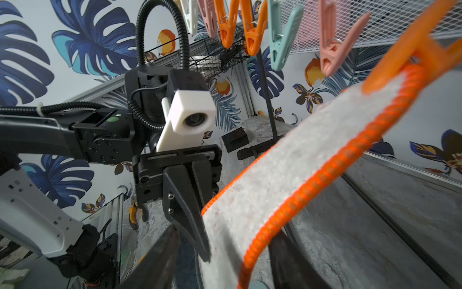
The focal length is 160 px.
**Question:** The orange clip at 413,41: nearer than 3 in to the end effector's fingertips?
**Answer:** nope

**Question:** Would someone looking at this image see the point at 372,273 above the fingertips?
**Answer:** nope

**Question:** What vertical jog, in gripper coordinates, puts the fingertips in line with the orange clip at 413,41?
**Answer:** 3.6 in up

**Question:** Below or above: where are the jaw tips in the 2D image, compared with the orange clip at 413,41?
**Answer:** below

